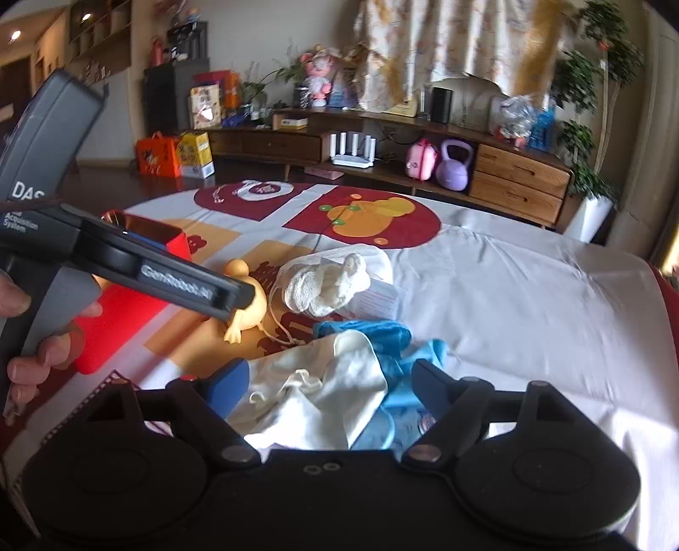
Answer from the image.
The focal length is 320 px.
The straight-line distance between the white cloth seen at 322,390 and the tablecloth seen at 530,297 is 30 centimeters.
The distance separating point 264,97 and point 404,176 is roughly 120 centimeters.
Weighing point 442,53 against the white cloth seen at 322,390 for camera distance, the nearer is the white cloth seen at 322,390.
